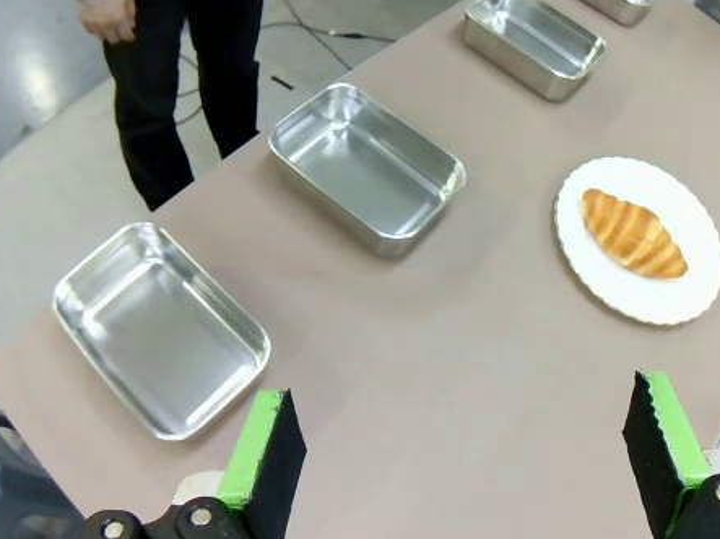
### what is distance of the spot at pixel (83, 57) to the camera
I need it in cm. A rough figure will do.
about 185cm

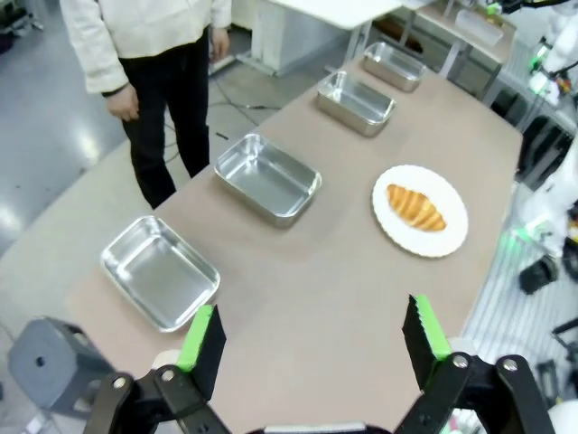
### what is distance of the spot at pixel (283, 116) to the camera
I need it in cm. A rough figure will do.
about 76cm

